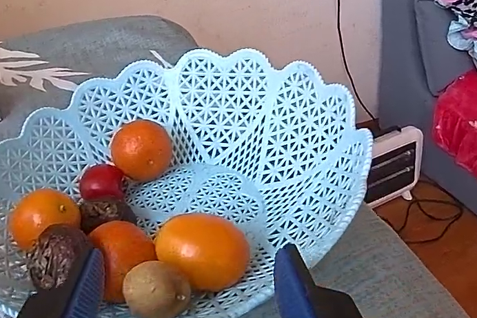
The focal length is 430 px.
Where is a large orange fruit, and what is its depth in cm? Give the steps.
Location: (207, 246)
Endpoints: (169, 219), (239, 277)
Span in pixels = √((239 - 169)² + (277 - 219)²) = 91 px
True span ≈ 4.2 cm
Depth = focal length · true span / span in pixels = 430 · 4.2 / 91 = 19.8 cm
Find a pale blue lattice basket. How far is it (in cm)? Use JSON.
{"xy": [271, 153], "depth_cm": 25.6}
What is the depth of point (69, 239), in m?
0.177
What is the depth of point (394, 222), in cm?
120.5
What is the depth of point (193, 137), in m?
0.292
